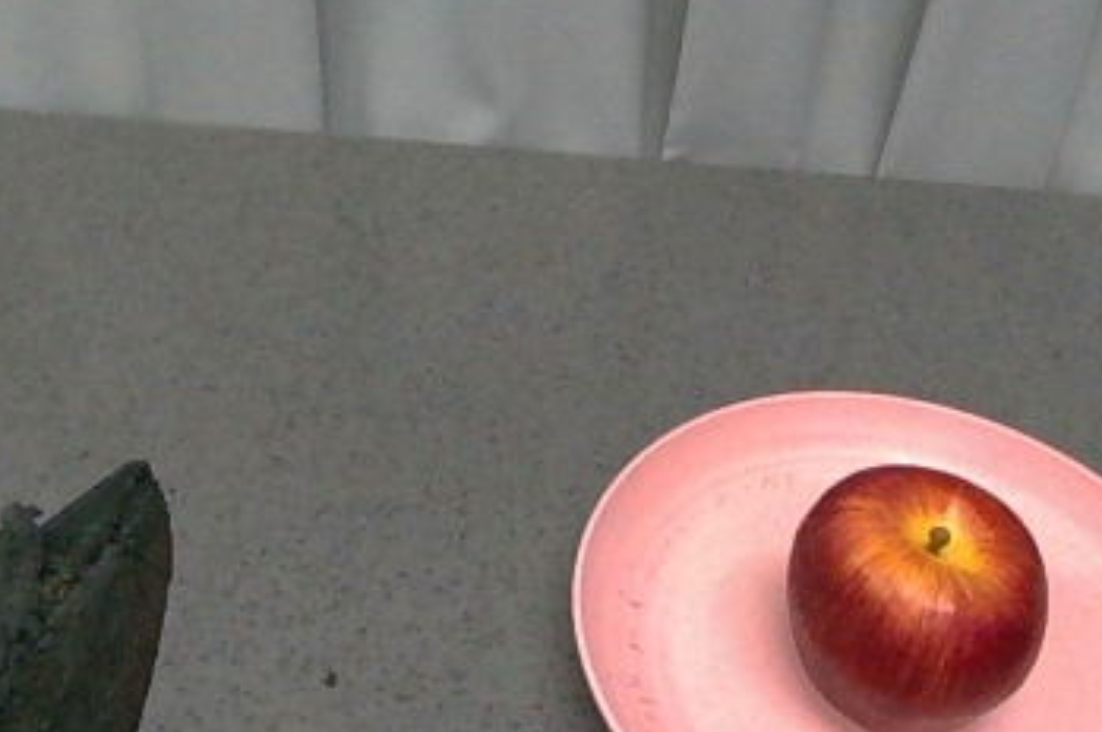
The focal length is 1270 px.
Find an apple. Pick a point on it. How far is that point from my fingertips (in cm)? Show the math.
Where the fingertips would meet: at (693, 510), depth ~ 10.2 cm
Apple: at (917, 575), depth ~ 37.3 cm
Forward = object depth - fingertip depth = 37.3 - 10.2 = 27.1 cm
Right of the fingertips ~ 9.4 cm
Down from the fingertips ~ 6.9 cm
Distance = sqrt(forward**2 + right**2 + down**2) = sqrt(27.1**2 + 9.4**2 + 6.9**2) = 29.5 cm
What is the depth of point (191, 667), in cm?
41.9
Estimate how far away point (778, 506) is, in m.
0.486
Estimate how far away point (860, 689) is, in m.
0.379
